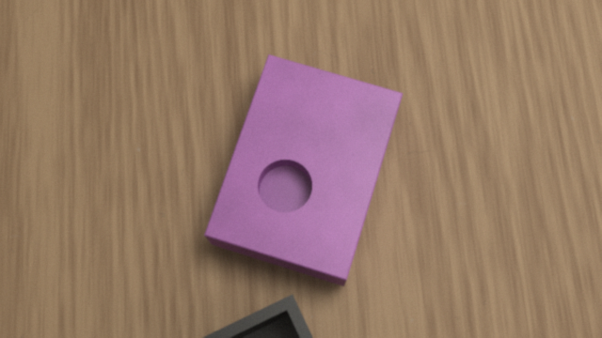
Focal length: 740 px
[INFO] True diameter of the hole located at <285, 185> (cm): 2.6
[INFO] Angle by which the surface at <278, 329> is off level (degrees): 0
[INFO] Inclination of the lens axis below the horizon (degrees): 75
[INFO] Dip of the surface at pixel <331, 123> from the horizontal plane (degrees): 0
